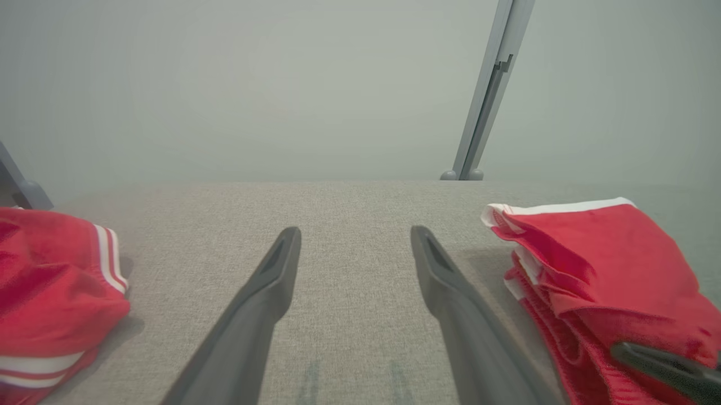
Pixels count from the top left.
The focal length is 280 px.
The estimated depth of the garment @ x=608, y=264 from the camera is 18 cm.
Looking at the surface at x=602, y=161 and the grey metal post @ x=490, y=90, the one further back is the surface at x=602, y=161.
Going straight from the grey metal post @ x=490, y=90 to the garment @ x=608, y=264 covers 54 cm.
